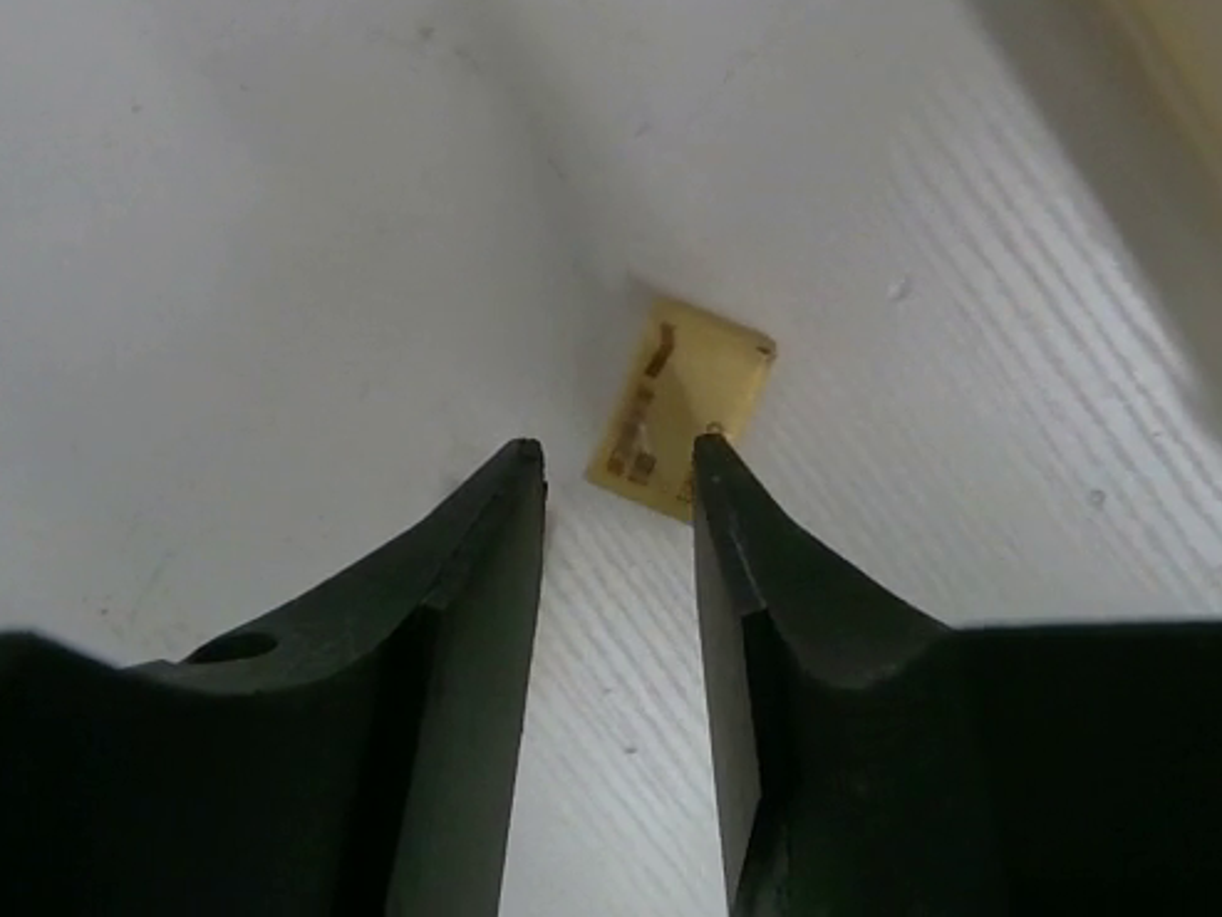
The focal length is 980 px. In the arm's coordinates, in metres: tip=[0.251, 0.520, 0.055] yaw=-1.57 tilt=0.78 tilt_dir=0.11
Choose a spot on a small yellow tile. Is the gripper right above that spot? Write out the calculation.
Small yellow tile: pixel (685, 405)
Spot straight below the gripper: (628, 439)
Offset right in the image ≈ 0.010 m
Offset up in the image ≈ 0.006 m
Image right, in the arm's axes = (cos(yaw), sin(yaw)) = (cos(-1.57), sin(-1.57)) = (0.001, -1.000)
Image up, in the arm's axes = (-sin(yaw), cos(yaw)) = (1.000, 0.001)
Move = offset right × image right + offset up × image up = 0.010 × (0.001, -1.000) + 0.006 × (1.000, 0.001) = (0.006, -0.010) m
Target = tip + move = (0.251, 0.520) + (0.006, -0.010) = (0.257, 0.510) m
Length of the move = √(0.006² + (-0.010)²) = 0.012 m
Lined up (within 0.02 m)? 0.012 < 0.02, so yes
